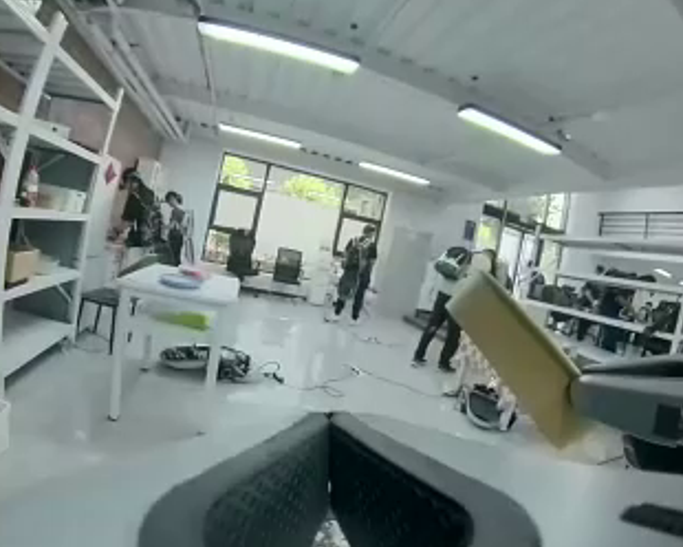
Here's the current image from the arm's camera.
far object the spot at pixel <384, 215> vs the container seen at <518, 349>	spot at pixel <384, 215>
